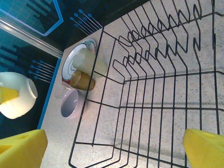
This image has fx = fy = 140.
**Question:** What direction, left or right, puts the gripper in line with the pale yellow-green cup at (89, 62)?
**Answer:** left

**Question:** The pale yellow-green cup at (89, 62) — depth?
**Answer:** approx. 47.0 cm

